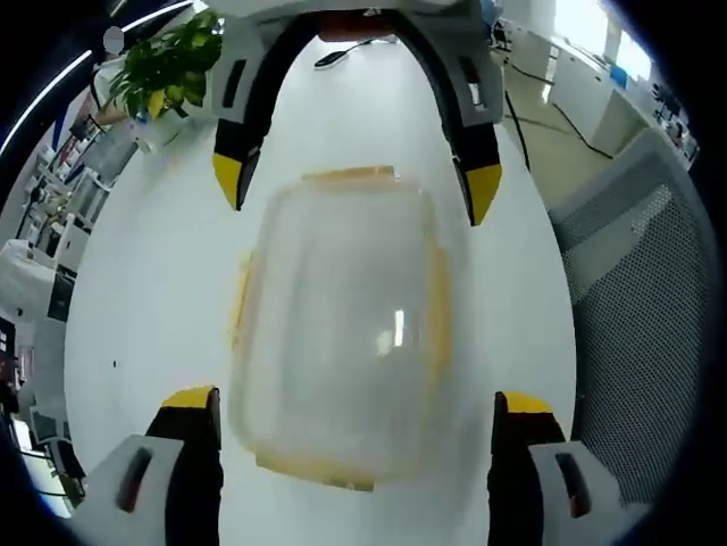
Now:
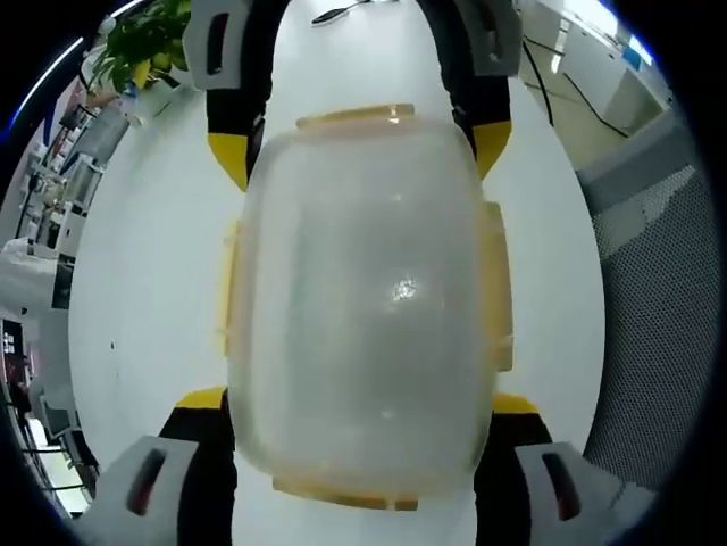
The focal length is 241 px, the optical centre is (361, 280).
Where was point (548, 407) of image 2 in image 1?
hidden
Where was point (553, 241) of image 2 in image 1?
[523, 280]
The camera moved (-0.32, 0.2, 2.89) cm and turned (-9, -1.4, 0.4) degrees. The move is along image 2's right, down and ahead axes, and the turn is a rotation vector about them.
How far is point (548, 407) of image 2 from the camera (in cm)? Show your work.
Same point in image 1: hidden, so can't triangulate
Depth ≈ 11.8 cm
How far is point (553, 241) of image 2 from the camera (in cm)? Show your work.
Same point in image 1: (523, 280)
Lens distortion: too large to triangulate
Depth ≈ 14.0 cm
